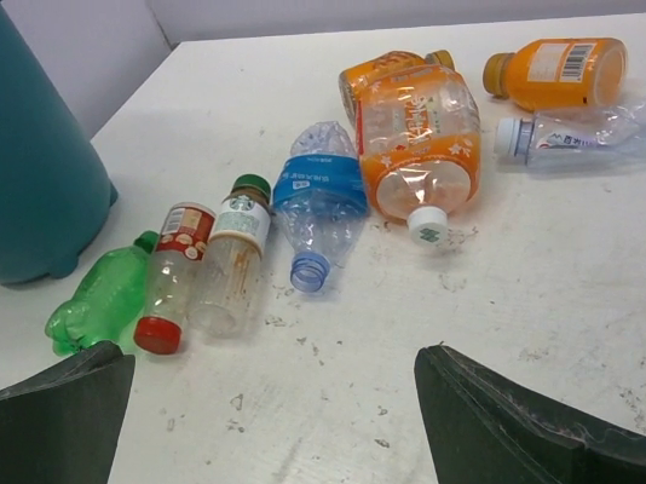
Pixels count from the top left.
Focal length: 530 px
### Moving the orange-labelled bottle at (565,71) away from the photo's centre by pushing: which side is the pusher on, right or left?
left

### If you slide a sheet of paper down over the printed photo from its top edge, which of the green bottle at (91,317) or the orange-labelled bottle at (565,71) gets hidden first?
the orange-labelled bottle

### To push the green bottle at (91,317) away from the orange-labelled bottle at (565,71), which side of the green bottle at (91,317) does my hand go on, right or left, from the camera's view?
right

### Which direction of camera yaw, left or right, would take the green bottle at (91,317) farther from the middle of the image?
right

